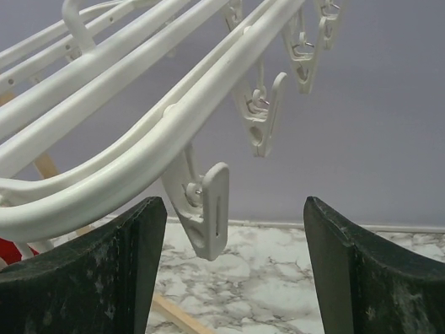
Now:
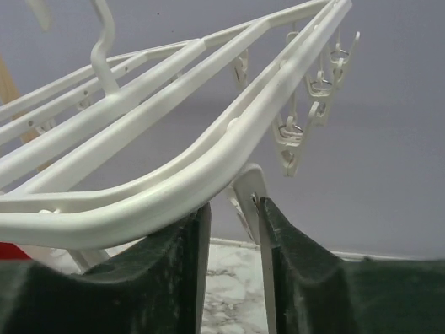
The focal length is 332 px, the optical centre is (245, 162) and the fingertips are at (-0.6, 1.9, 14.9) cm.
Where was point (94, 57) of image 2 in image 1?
[65, 12]
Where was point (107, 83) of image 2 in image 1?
[82, 40]
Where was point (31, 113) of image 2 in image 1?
[5, 73]
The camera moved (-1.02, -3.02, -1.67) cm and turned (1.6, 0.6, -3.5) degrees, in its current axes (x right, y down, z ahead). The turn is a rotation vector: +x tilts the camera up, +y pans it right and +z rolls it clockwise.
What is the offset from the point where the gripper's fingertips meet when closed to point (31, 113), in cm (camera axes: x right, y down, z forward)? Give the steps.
Same point in image 1: (5, 73)
Lens distortion: small
Without the rotation = (5, 73) rotated by (-1.6, -0.6, 3.5) degrees = (7, 68)
Parallax in y = 68 − 113 = -45 px
Pixels from centre = 68 − 162 = -94 px
Depth = (focal length × move down − pixels from centre × move ahead) / parallax = (332 × (-3.02) − (-94) × (-1.67)) / (-45) = (-1002.64 − 156.98) / (-45) = -1159.62 / (-45) = 25.8 cm
Right of the camera ≈ -16.9 cm
Down from the camera ≈ -3.9 cm
Offset = (right, down, depth) − fingertips = (-16.9, -3.9, 25.8) − (-0.6, 1.9, 14.9) = (-16.3, -5.8, 10.9) cm
Is that point where the fingertips would close? no
